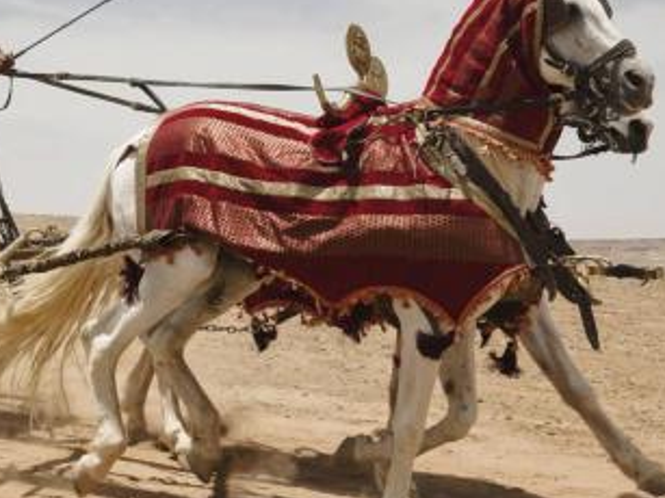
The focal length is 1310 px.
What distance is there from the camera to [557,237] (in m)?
6.20

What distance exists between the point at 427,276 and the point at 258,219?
0.79 meters

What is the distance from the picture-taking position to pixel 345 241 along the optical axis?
5.37m

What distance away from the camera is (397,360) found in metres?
5.88

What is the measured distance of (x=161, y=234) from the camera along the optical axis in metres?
5.76

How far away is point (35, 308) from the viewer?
6.70 m

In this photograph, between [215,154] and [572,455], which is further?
[572,455]

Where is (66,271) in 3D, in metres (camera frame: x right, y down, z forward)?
(-1.37, 0.12, 6.68)

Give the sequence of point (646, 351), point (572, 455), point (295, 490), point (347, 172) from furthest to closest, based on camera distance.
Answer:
point (646, 351) > point (572, 455) > point (295, 490) > point (347, 172)

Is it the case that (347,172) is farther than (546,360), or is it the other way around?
(546,360)

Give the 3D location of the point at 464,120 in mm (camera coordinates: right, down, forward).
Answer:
(540, -533, 5497)

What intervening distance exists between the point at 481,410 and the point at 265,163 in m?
4.13

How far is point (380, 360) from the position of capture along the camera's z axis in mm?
11681

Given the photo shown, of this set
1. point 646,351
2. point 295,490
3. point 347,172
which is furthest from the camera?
point 646,351

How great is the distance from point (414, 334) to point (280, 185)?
2.79 feet

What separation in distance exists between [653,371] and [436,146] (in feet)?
21.7

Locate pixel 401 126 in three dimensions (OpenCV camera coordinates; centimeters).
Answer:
(29, -51, 556)

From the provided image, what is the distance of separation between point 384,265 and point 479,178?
0.51 meters

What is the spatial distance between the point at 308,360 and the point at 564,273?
18.7ft

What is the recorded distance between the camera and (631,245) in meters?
39.7

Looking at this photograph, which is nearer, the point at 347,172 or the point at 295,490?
the point at 347,172

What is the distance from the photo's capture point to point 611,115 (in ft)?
17.2

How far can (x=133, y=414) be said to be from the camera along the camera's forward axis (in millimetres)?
7484
